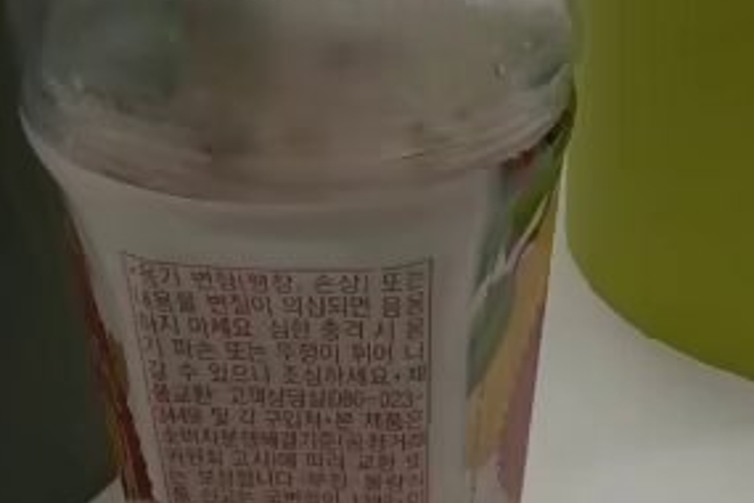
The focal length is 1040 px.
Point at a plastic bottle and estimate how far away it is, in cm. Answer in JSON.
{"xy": [297, 70], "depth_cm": 10.4}
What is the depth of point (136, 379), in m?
0.129
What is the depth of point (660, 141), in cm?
28.5
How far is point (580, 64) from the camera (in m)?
0.312
